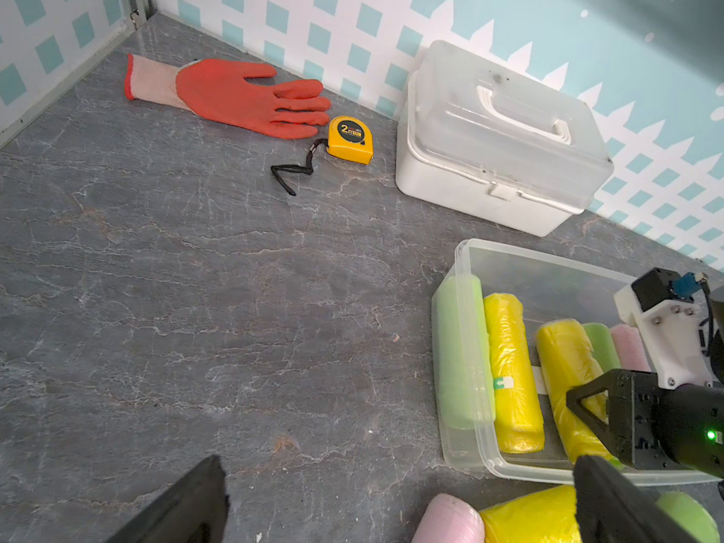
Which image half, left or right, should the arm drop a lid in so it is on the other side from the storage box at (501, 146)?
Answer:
left
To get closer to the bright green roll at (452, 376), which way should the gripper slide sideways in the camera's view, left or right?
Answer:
right
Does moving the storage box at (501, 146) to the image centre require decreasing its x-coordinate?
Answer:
yes
